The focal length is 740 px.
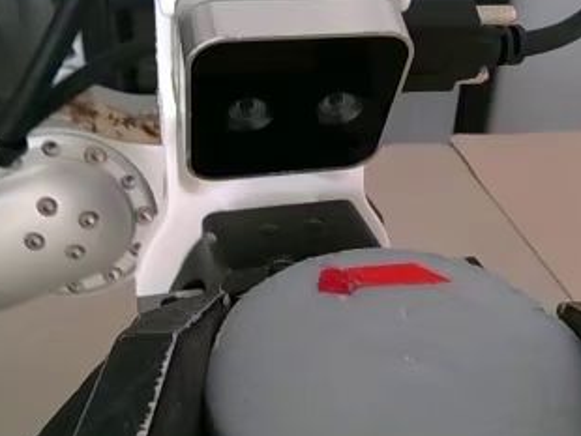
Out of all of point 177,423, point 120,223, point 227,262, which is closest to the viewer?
point 177,423

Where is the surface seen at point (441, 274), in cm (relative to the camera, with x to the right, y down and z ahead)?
(2.1, 0.8, 10.1)

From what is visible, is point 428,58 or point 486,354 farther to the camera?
point 428,58

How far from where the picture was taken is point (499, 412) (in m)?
0.08

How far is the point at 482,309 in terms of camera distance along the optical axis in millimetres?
93

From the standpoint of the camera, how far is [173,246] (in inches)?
6.79

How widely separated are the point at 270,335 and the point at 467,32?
0.10m

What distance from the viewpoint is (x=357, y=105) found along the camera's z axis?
15.1cm

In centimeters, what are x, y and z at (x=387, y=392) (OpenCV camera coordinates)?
(1.1, 1.9, 8.0)

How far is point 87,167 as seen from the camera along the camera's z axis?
231mm

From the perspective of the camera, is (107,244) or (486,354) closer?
(486,354)

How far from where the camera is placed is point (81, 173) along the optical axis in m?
0.23

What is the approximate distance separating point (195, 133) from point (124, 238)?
104 millimetres

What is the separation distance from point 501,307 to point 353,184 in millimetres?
84

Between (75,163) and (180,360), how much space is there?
16.2cm

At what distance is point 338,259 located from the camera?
0.353ft

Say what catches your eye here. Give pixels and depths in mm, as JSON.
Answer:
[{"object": "lid", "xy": [409, 395], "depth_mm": 80}]

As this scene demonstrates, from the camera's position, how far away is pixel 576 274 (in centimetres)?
50.7
